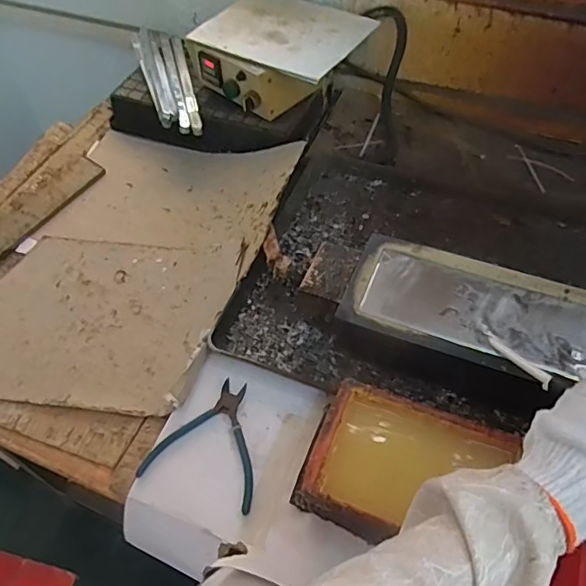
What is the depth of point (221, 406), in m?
0.59
